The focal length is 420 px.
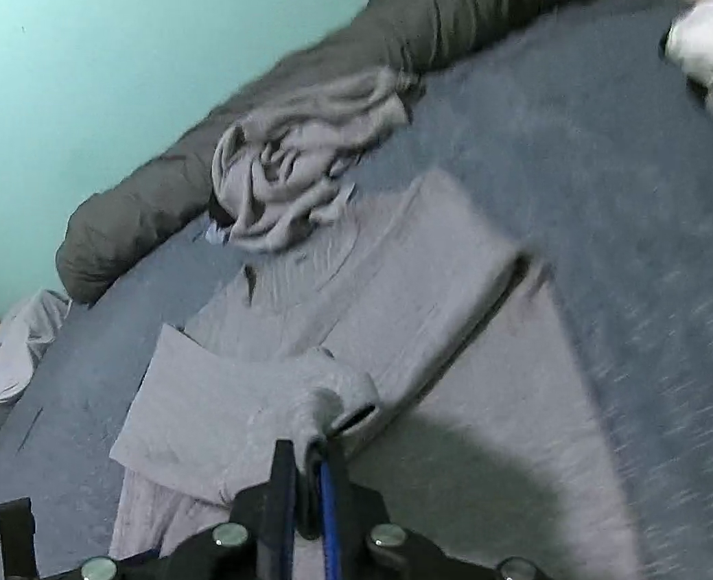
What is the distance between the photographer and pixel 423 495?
8.48 inches

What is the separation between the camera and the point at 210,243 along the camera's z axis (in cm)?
81.1

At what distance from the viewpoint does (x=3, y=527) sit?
184 mm

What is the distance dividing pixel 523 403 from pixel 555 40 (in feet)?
2.241

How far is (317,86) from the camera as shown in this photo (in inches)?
32.87

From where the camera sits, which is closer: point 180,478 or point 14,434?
point 180,478

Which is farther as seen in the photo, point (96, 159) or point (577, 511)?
point (96, 159)

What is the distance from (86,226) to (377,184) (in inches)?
37.35

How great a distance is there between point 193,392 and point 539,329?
34.7cm

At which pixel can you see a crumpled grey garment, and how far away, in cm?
(300,177), 65.9 cm

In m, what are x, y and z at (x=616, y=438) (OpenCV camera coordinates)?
(0.136, 0.069, 0.177)

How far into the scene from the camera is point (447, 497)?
0.206 meters

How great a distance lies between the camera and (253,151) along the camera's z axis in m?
0.722

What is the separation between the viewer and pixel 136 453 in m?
0.395

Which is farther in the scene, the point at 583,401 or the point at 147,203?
the point at 147,203

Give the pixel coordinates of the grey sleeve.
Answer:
(331, 407)

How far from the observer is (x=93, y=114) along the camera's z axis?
1088mm

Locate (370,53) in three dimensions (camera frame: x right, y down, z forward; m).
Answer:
(0.042, -0.502, 0.796)

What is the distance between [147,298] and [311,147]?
0.460 m
